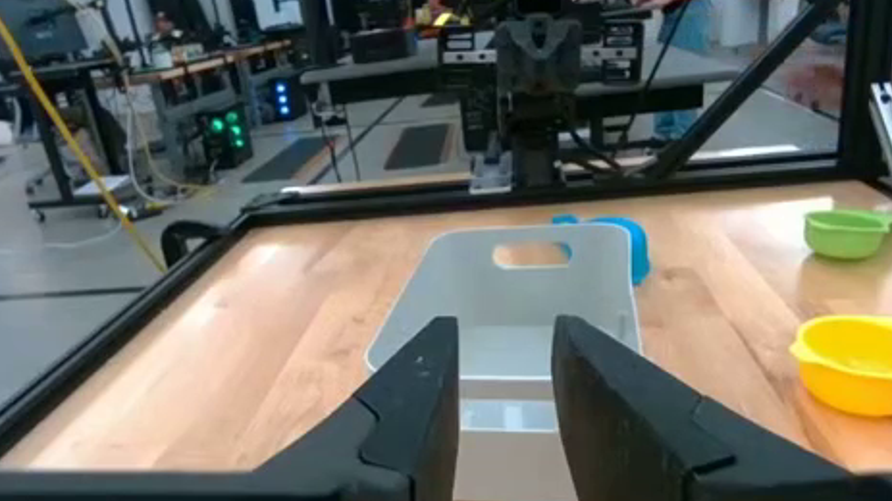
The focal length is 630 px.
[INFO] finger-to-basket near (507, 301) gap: 14.2 in
